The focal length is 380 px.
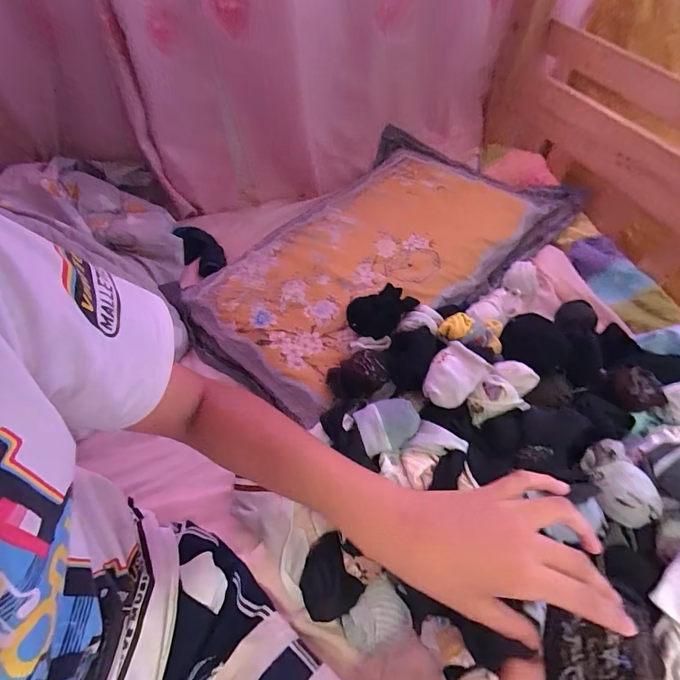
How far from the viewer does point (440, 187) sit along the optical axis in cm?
85.9

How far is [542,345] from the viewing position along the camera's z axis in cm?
57.6

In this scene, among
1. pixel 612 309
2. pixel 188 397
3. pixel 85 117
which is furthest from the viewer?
pixel 85 117

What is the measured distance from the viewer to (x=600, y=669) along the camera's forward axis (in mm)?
244

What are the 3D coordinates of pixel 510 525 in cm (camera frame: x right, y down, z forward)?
(11.6, 12.6, 25.9)

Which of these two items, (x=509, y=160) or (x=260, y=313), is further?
(x=509, y=160)

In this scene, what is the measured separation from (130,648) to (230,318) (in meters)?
0.477

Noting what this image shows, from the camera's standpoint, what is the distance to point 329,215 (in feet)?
2.808

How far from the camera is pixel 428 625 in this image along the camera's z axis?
16.99 inches

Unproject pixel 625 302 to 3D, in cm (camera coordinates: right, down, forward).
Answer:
(52.9, -6.9, 70.8)

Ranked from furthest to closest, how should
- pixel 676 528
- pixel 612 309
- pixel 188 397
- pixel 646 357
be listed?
pixel 612 309 → pixel 646 357 → pixel 676 528 → pixel 188 397

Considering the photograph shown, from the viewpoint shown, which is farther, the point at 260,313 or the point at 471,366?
the point at 260,313

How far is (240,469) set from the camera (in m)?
0.356

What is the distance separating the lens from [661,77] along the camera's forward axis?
75.6 centimetres

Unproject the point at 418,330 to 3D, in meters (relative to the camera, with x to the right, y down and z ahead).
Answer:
(0.123, -0.015, 0.596)

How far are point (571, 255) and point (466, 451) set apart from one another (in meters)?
0.543

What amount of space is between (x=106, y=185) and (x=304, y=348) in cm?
64.5

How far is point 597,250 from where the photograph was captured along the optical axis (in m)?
0.760

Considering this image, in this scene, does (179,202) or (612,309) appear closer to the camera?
(612,309)

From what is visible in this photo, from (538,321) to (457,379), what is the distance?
170mm

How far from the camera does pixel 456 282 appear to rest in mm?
727

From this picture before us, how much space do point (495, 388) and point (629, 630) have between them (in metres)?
0.294

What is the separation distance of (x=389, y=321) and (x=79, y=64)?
80.2cm
